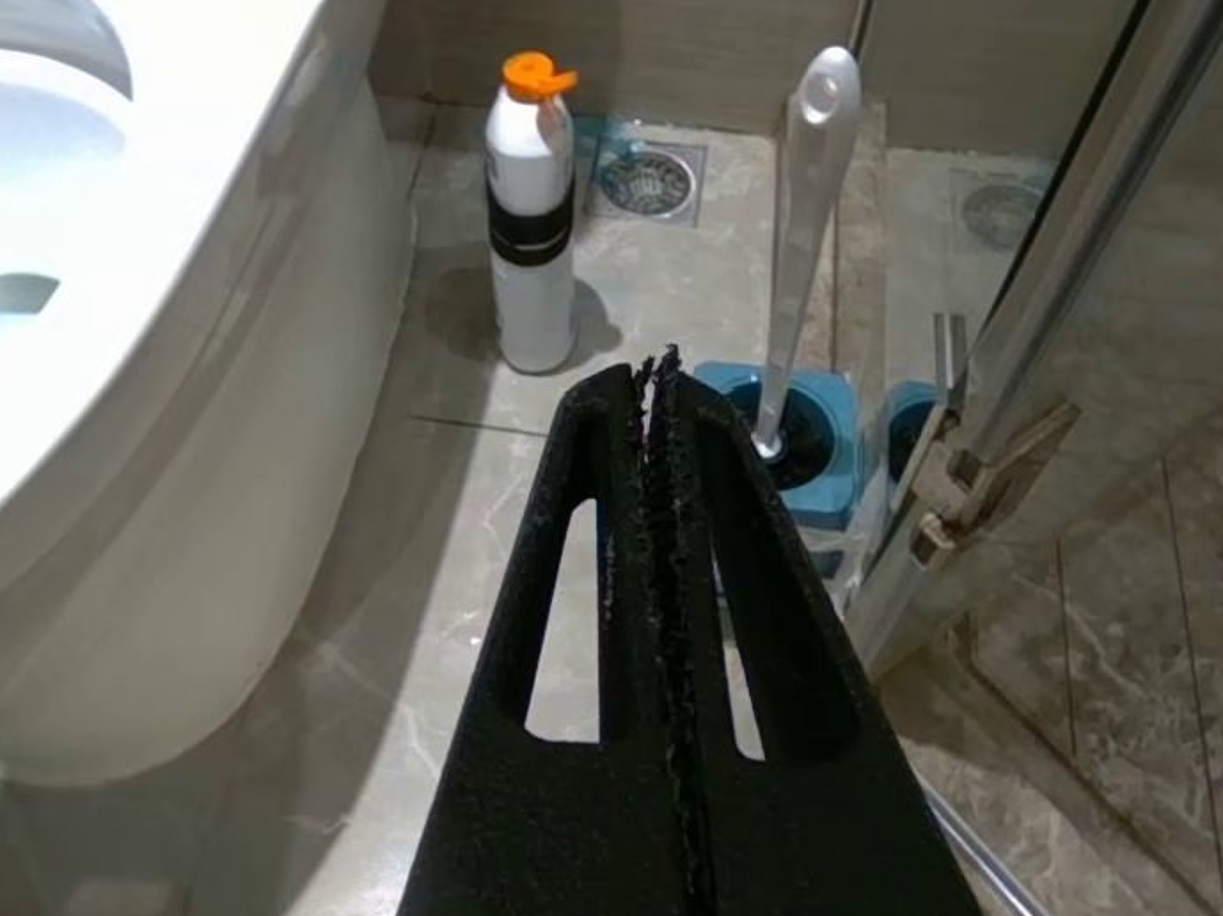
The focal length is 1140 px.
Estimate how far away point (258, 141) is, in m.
0.484
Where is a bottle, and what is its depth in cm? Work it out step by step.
Position in the image: (529, 222)
Edge pixels: (485, 212), (574, 212)
Size in the image = 574 - 485 = 89 px
Real size ≈ 6.1 cm
Distance from the camera = focal length × real size / size in the image = 1140 × 6.1 / 89 = 78.1 cm
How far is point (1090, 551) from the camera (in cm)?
78.7
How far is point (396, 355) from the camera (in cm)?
93.3
